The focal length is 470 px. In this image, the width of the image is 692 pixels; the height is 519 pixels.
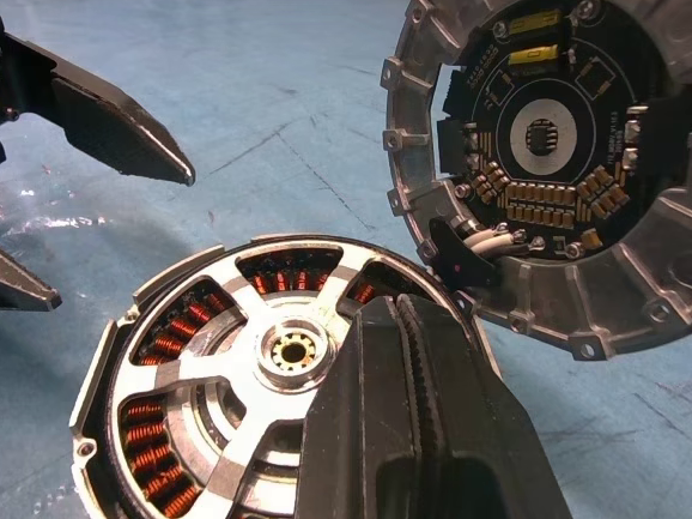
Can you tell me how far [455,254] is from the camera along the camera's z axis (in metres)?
0.125

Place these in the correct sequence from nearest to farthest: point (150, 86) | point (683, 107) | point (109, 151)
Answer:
1. point (683, 107)
2. point (109, 151)
3. point (150, 86)

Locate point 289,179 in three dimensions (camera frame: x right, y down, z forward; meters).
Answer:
(-0.027, -0.038, 0.226)

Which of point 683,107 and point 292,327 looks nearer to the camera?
point 683,107

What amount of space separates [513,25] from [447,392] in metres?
0.079

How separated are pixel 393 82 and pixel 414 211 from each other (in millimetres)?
36

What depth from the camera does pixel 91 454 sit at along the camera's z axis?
0.306 ft

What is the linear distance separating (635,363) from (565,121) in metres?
0.105

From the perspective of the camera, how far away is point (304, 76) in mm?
317

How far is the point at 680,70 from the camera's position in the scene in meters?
0.079

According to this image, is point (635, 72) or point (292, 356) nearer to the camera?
point (635, 72)

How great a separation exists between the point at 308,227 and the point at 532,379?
10.4 centimetres

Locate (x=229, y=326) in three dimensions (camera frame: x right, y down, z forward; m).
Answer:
(-0.030, 0.017, 0.122)

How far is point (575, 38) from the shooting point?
0.302 feet

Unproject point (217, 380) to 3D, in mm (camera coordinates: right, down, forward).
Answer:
(-30, 28, 108)

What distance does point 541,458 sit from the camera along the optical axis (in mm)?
60

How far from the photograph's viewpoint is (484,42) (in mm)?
107

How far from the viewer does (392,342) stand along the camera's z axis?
7.7cm

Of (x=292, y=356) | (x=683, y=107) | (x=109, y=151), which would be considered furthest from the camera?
(x=109, y=151)

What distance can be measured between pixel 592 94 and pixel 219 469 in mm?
106

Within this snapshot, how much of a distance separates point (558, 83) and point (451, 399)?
0.071 m

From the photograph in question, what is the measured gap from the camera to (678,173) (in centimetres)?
8.5

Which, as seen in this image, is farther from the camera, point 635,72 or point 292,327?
point 292,327
